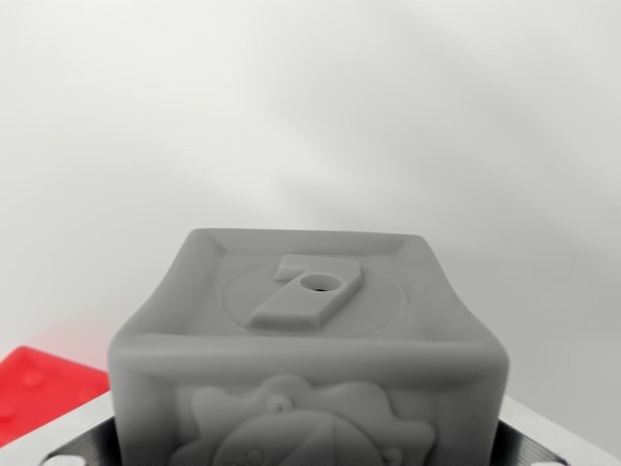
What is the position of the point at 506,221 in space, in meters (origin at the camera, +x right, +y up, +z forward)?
(0.078, 0.005, 0.205)

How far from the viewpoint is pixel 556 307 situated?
21.5cm

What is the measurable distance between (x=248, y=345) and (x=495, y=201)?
0.16m

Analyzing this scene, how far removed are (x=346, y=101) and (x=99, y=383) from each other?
0.526 ft

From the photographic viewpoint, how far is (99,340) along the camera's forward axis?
21.9cm

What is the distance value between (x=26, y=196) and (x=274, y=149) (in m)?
0.10

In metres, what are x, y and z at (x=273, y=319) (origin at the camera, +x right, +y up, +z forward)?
(-0.007, -0.014, 0.080)

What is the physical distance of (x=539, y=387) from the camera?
0.23 meters

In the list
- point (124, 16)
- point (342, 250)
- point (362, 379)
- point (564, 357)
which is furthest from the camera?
point (564, 357)

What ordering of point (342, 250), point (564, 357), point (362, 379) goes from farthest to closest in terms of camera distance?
point (564, 357) > point (342, 250) > point (362, 379)

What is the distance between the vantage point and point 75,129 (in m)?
0.19

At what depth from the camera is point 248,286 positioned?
0.09 meters

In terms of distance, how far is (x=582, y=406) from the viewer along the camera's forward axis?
0.23m

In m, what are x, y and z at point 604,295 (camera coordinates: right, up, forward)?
(0.124, -0.026, 0.214)

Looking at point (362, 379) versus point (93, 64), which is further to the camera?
point (93, 64)

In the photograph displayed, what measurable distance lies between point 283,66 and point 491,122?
0.274 ft

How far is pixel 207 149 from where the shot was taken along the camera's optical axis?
19.5 centimetres

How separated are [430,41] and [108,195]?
140 mm

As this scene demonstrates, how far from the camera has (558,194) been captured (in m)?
0.20

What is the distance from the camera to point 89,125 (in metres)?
0.19

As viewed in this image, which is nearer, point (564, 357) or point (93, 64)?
point (93, 64)

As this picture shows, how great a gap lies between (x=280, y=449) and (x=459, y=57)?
16.1cm
